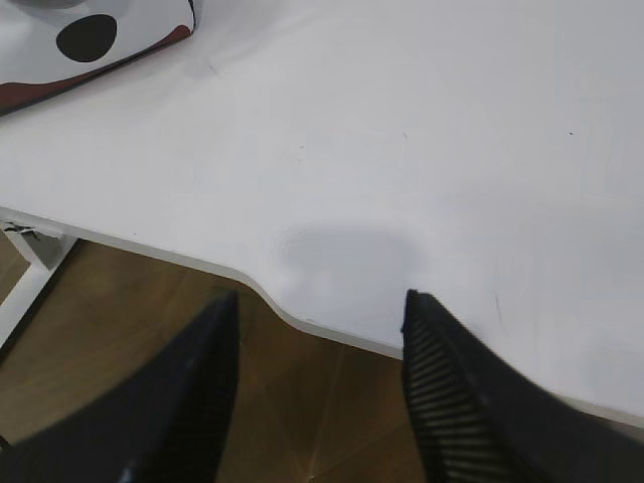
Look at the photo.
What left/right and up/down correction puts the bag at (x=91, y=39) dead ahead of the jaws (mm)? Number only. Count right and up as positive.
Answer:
[-190, +39]
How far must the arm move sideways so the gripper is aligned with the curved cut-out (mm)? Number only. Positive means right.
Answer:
-29
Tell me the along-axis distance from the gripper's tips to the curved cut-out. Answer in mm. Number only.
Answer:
191
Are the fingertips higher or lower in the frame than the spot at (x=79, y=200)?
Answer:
lower
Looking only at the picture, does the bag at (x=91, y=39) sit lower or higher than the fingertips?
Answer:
higher
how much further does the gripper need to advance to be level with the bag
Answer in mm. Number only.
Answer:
362
